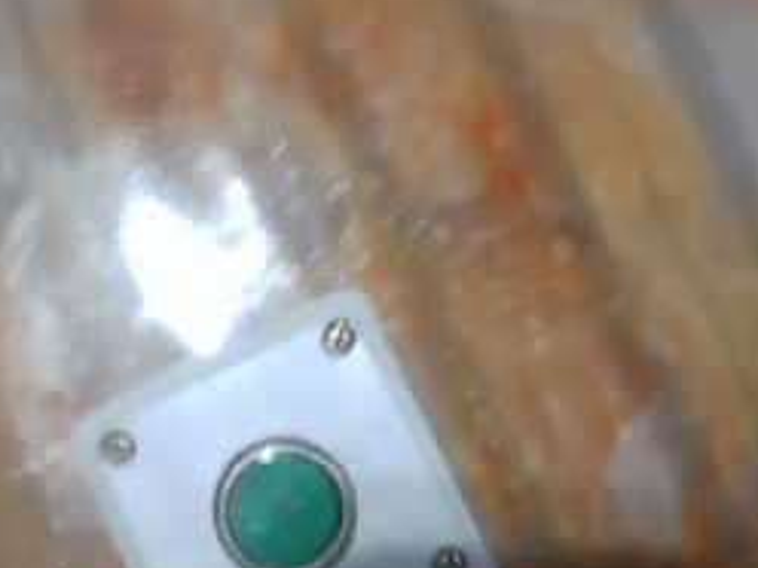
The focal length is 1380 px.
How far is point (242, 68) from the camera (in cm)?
37.3
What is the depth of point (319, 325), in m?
0.29
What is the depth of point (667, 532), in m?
0.37
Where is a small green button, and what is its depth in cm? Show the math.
Position in the image: (279, 508)
Edge pixels: (221, 511), (343, 511)
Size in pixels = 343 − 221 = 122 px
Physical size ≈ 2.5 cm
Depth = focal length × physical size ÷ size in pixels = 1380 × 2.5 ÷ 122 = 28.3 cm
